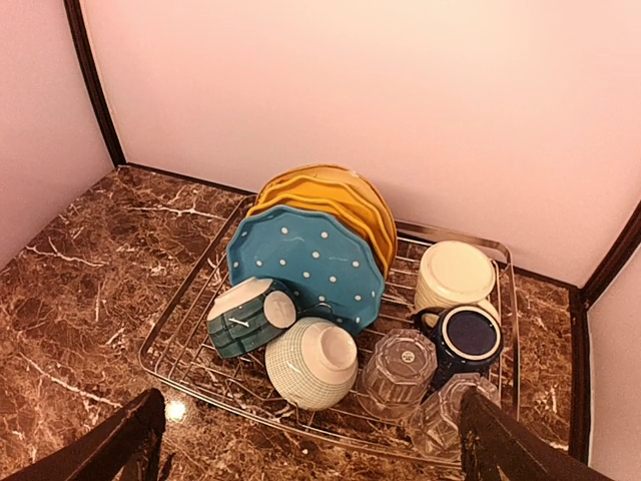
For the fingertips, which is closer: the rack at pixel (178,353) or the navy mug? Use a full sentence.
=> When the rack and the navy mug are compared by distance to the fingertips, the closer is the navy mug.
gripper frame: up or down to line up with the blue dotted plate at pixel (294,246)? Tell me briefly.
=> You'd move down.
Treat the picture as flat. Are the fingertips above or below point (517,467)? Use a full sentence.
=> In the picture, the fingertips are above point (517,467).
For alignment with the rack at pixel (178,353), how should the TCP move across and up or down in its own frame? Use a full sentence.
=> Move the gripper 19.1 centimetres to the left and 25.1 centimetres down.
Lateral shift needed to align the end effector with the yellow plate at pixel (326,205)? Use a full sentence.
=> To line the gripper up with the yellow plate at pixel (326,205), it needs to move 1.5 centimetres to the right.
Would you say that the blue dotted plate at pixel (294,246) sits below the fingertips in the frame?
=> No.
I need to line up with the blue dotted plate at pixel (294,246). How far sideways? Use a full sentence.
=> The off-center distance of the blue dotted plate at pixel (294,246) from the gripper centerline is 2.0 centimetres to the left.
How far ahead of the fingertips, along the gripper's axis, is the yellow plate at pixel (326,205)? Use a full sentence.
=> Ignoring sideways offset, the yellow plate at pixel (326,205) is ahead of the fingertips along the gripper's axis by 29.4 centimetres.
